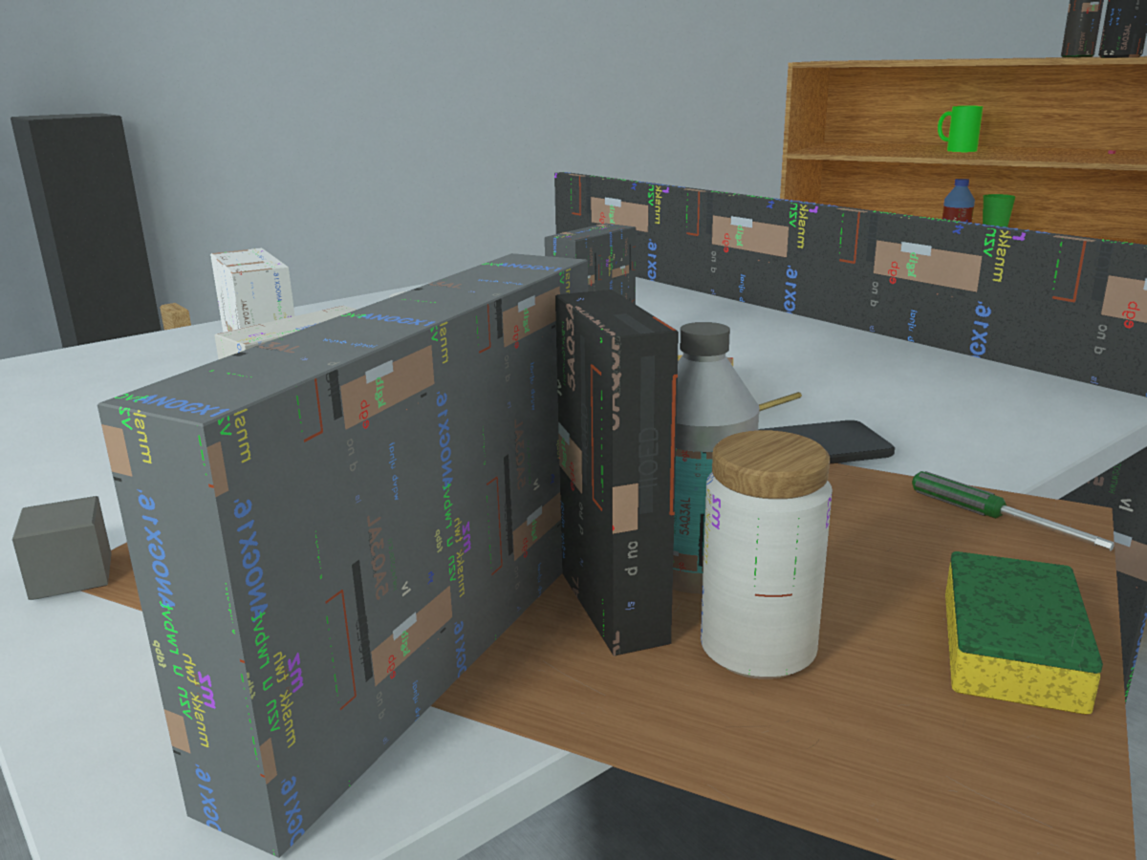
Q1. Answer this for the image: the jar located at <765, 552> closer to the camera than the screwdriver located at <991, 505>?
A: Yes
B: No
A1. A

Q2. Estimate the true distance between the screwdriver located at <991, 505> and the spot at pixel <900, 25>.
A: 5118 millimeters
B: 3425 millimeters
C: 2292 millimeters
D: 7649 millimeters
A2. B

Q3. Report the depth value at the spot at pixel <924, 665>.
A: 303 millimeters
B: 523 millimeters
A3. B

Q4. Find the depth of the box located at <617, 464>.
A: 492 millimeters
B: 299 millimeters
C: 182 millimeters
D: 811 millimeters
A4. A

Q5. How much distance separates the camera from the spot at pixel <475, 300>?
A: 181 millimeters
B: 298 millimeters
C: 491 millimeters
D: 810 millimeters
A5. C

Q6. Which is farther out, the spot at pixel <57, 762> or the spot at pixel <900, 25>?
A: the spot at pixel <900, 25>
B: the spot at pixel <57, 762>
A6. A

